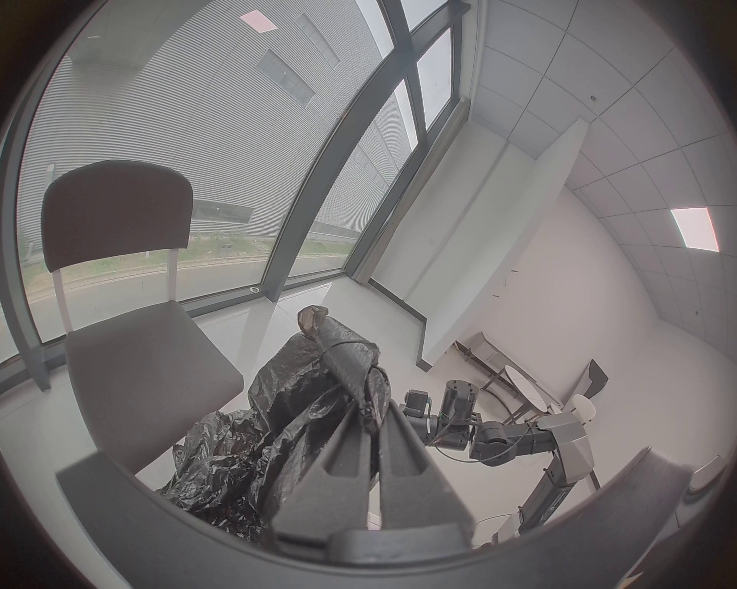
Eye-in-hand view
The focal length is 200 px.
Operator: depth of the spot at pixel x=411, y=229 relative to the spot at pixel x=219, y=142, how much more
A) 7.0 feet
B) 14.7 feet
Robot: A
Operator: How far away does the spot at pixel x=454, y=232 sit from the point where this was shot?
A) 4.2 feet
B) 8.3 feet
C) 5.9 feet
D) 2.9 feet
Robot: B
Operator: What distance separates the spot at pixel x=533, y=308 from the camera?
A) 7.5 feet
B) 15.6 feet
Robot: A
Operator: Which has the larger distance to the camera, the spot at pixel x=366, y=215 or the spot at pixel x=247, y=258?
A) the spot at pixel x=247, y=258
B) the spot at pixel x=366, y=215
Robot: B
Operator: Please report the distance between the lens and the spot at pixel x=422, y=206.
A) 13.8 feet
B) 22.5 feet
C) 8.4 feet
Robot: C
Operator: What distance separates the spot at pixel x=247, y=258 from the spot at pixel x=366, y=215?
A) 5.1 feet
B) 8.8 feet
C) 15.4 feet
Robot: A
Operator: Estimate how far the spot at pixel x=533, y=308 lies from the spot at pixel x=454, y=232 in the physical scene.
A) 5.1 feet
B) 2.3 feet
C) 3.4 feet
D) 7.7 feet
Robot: A
